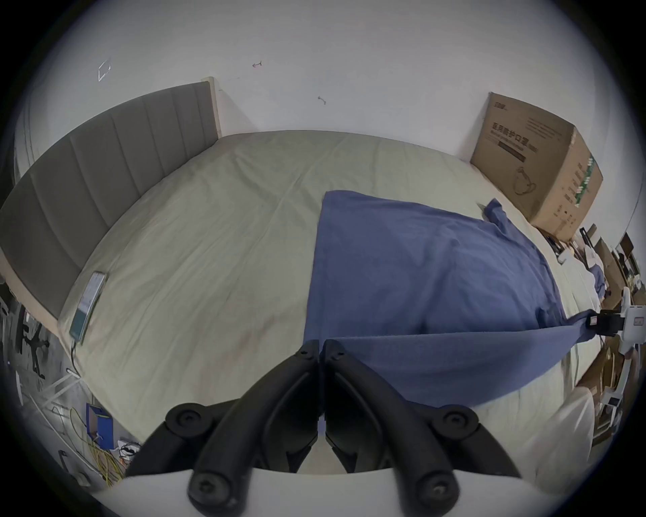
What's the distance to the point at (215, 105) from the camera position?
28.5 inches
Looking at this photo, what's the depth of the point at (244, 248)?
11.5 inches
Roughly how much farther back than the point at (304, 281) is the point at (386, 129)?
23.0 inches
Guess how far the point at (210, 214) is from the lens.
13.8 inches
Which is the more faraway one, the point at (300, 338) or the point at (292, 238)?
the point at (292, 238)
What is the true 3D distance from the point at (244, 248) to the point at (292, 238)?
3.2 inches
